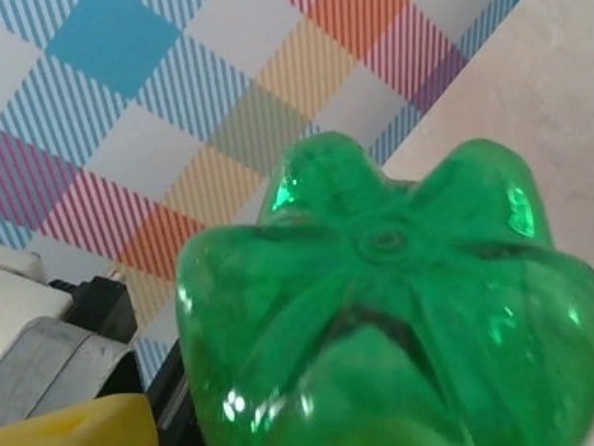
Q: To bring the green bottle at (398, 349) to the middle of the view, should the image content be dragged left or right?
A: left
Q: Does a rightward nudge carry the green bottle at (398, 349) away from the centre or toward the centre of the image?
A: away from the centre
